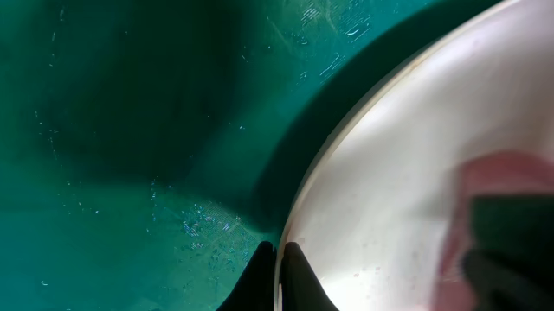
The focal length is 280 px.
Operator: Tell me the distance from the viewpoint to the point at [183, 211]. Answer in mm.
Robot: 95
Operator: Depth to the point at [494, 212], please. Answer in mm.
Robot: 116
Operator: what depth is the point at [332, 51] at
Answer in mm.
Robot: 80
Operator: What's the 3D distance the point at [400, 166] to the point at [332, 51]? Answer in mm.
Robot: 47
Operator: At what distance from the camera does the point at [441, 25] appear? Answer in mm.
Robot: 82
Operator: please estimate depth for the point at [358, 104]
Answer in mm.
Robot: 88
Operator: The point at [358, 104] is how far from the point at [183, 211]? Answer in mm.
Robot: 67
